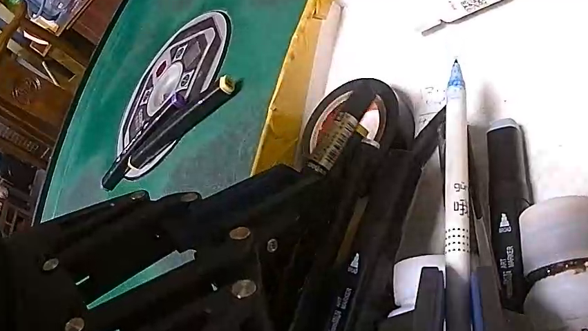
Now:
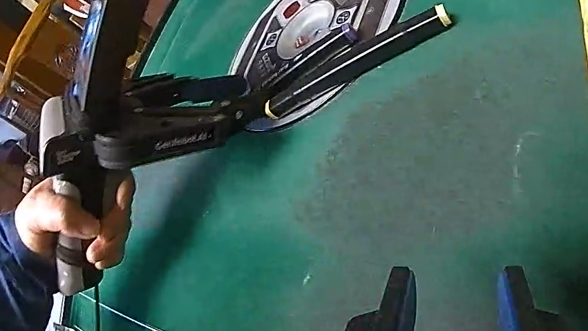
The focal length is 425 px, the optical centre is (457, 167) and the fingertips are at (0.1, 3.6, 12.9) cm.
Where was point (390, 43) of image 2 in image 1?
[196, 108]
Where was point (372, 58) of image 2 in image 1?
[188, 120]
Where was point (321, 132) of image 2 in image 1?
[159, 182]
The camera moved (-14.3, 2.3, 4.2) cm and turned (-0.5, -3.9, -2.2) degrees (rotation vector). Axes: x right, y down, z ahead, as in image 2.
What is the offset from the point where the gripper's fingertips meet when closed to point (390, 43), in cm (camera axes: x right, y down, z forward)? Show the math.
In image 1: (196, 108)
Lens distortion: too large to triangulate
Depth ≈ 26.4 cm
Right of the camera ≈ -4.4 cm
Down from the camera ≈ -8.0 cm
Offset = (right, down, depth) − fingertips = (-4.4, -8.0, 26.4) − (0.1, 3.6, 12.9) = (-4.5, -11.6, 13.5) cm
Is that point where the fingertips would close? no
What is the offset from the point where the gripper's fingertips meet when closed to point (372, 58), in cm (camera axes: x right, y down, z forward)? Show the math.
In image 1: (188, 120)
Lens distortion: too large to triangulate
Depth ≈ 26.9 cm
Right of the camera ≈ -5.6 cm
Down from the camera ≈ -7.1 cm
Offset = (right, down, depth) − fingertips = (-5.6, -7.1, 26.9) − (0.1, 3.6, 12.9) = (-5.7, -10.7, 14.0) cm
Is that point where the fingertips would close? no
